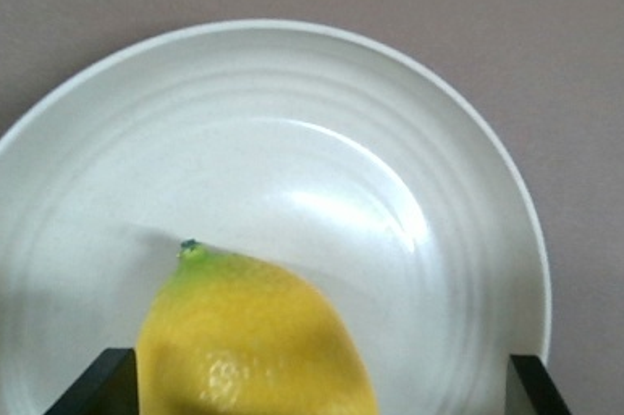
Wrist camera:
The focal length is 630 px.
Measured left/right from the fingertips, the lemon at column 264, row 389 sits 14 mm left.
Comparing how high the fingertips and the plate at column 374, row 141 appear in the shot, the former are lower.
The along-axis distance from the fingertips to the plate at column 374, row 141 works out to 64 mm.
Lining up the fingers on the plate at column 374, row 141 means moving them 14 mm right and 59 mm up.
